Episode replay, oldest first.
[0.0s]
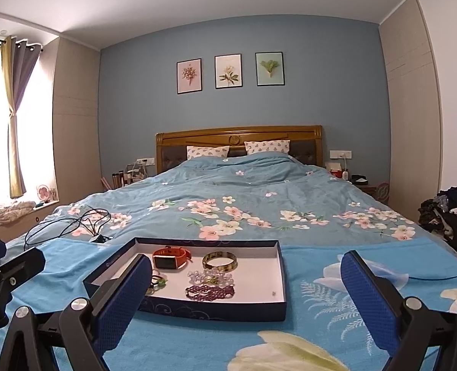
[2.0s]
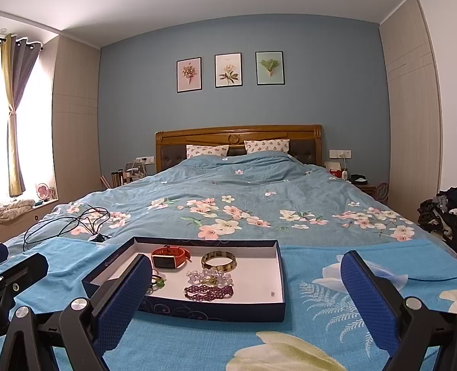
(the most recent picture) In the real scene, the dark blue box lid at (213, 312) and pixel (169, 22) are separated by 293.9 cm, point to point.
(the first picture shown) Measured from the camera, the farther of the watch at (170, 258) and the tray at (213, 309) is the watch.
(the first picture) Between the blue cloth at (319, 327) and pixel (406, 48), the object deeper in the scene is pixel (406, 48).
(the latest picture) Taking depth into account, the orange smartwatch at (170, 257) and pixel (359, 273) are 34.7 cm apart.
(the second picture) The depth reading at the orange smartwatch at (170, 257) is 38.2 cm.
